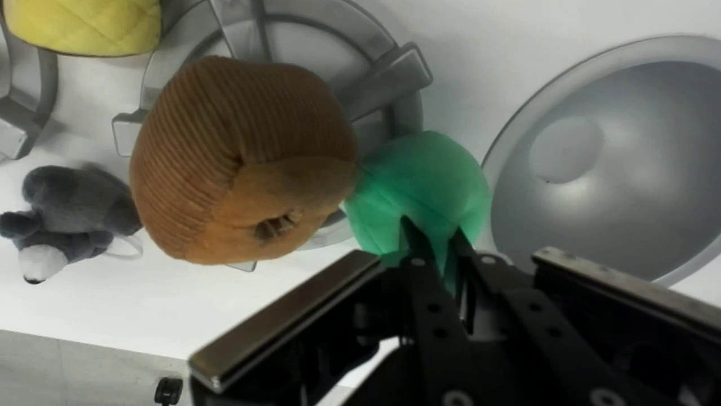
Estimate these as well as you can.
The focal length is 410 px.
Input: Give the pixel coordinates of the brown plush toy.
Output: (242, 158)
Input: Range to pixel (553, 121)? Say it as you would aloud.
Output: Twenty-two centimetres.
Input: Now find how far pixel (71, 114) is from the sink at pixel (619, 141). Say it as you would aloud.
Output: Twenty-eight centimetres.
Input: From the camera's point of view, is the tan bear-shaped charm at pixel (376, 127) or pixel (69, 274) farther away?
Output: No tan bear-shaped charm visible.
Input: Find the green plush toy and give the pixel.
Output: (434, 175)
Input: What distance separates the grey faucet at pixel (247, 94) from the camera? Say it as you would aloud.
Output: No grey faucet in this image.
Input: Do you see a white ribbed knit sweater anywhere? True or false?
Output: False.
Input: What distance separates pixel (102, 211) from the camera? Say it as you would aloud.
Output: Twenty centimetres.
